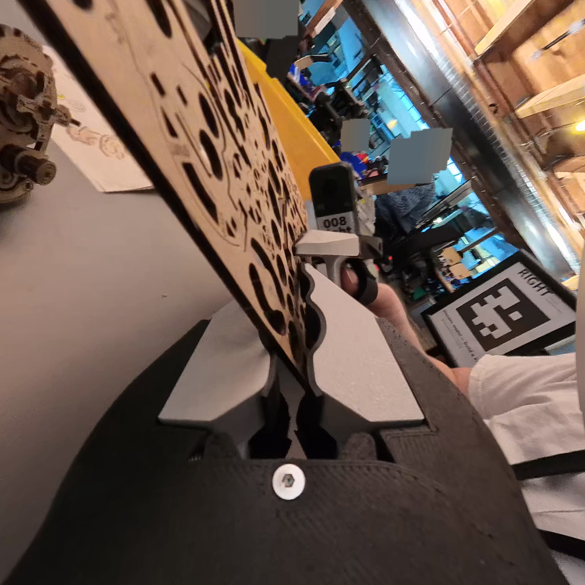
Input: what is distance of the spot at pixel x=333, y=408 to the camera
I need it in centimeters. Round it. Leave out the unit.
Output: 7
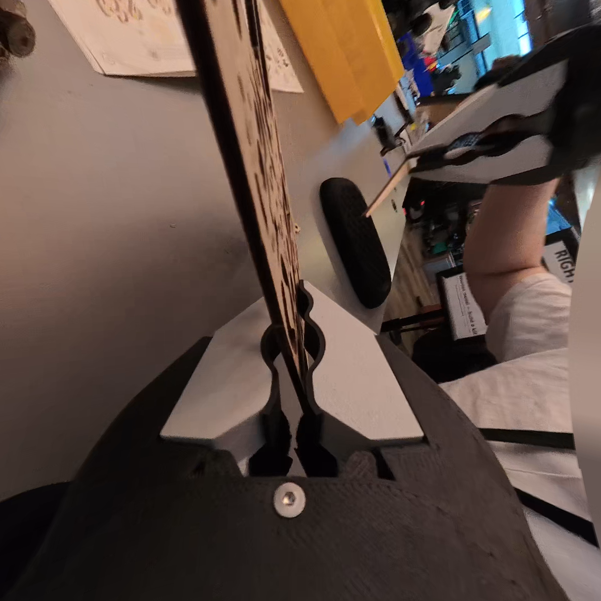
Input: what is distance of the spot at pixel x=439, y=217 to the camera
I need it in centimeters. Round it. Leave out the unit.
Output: 439
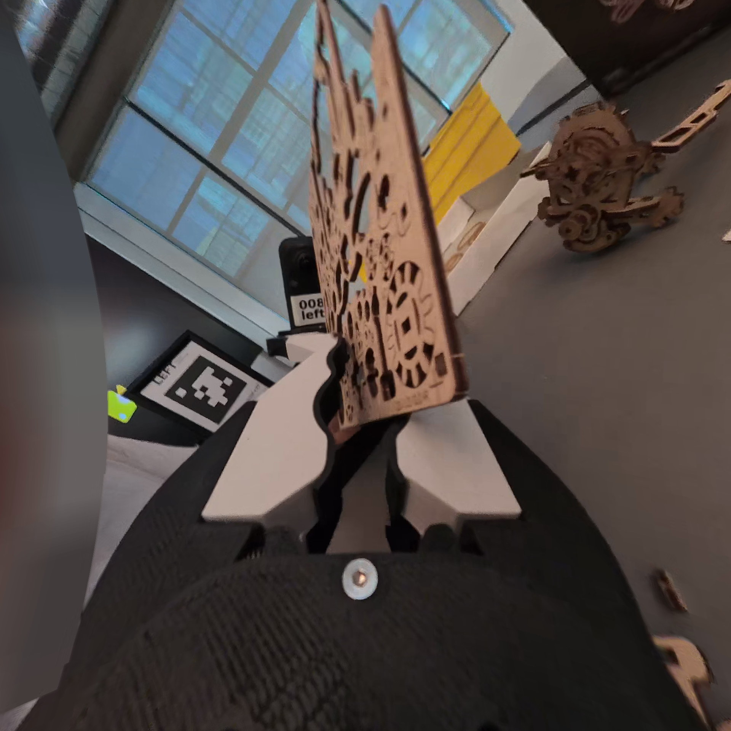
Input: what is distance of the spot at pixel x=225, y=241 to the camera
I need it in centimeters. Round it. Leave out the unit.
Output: 268
